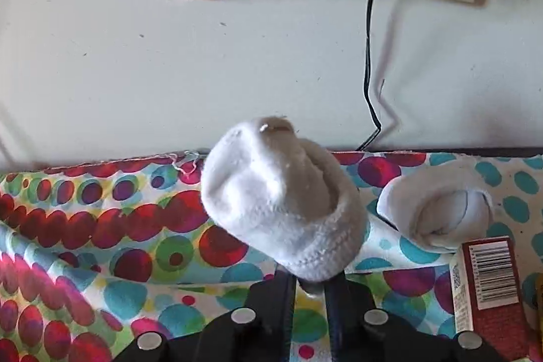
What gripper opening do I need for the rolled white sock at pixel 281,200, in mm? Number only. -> 38
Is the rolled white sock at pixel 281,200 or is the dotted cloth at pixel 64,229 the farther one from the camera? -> dotted cloth
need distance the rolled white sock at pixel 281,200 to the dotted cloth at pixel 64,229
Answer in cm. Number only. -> 20.2
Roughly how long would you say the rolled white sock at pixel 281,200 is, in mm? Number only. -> 57
